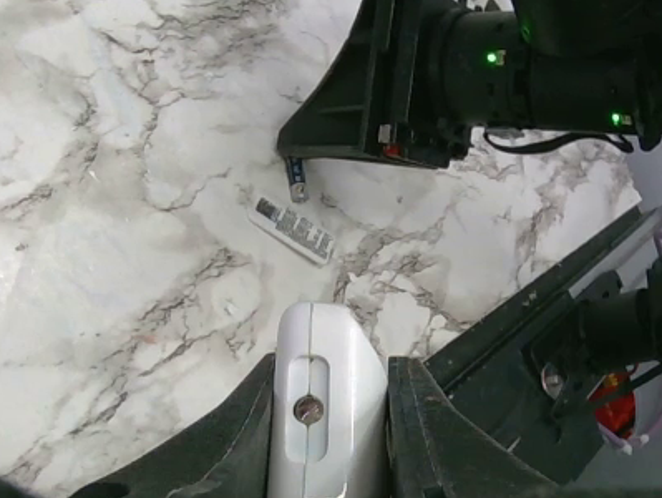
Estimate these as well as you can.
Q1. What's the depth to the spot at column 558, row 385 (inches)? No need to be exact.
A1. 20 in from the camera.

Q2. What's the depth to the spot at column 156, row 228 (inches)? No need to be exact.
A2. 13 in from the camera.

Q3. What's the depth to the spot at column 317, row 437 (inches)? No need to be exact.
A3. 4 in from the camera.

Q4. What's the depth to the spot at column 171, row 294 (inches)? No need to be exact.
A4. 13 in from the camera.

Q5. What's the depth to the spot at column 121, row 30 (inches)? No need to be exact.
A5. 14 in from the camera.

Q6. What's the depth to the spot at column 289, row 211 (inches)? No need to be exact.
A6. 16 in from the camera.

